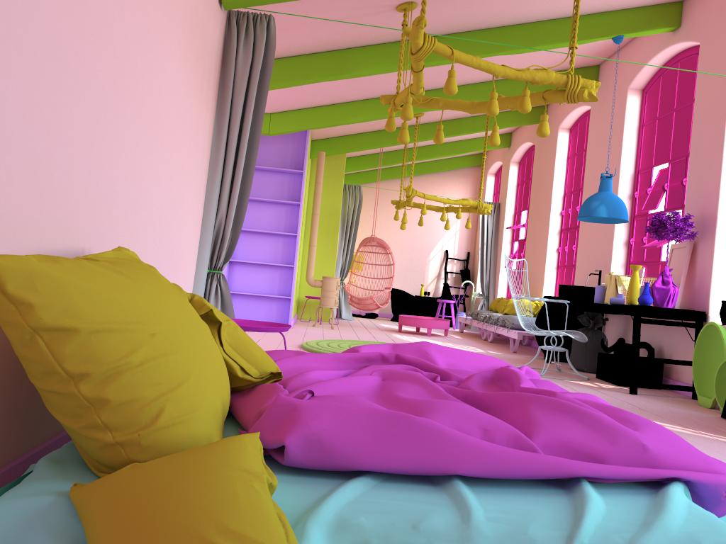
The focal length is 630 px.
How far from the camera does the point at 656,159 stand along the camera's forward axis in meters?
7.41

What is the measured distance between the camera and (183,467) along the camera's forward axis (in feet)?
4.50

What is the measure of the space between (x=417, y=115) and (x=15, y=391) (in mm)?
8661

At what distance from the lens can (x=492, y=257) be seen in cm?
1304

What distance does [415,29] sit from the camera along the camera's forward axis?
13.5ft

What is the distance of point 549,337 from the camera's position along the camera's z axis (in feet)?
25.7

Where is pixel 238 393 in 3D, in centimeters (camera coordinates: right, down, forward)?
(-48, 45, 245)

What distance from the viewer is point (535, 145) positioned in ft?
36.9

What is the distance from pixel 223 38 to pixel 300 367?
315 centimetres

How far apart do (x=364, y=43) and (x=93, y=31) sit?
14.9 feet

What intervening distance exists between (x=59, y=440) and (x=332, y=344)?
4778mm

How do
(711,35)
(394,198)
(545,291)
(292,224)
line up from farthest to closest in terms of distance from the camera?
(394,198), (545,291), (292,224), (711,35)

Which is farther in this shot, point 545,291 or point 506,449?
point 545,291

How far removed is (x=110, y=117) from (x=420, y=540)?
2022 millimetres

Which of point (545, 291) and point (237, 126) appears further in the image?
point (545, 291)

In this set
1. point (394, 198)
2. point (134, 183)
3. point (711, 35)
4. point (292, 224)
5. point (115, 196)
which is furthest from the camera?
point (394, 198)

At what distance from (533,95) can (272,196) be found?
17.4 ft

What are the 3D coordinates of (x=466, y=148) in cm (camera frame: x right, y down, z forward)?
(211, -266, 1275)

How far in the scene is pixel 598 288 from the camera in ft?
22.7

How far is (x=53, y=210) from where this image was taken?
2100 mm

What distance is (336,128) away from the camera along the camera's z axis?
9967 mm

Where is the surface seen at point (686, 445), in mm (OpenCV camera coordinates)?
(1078, 553, 2095)
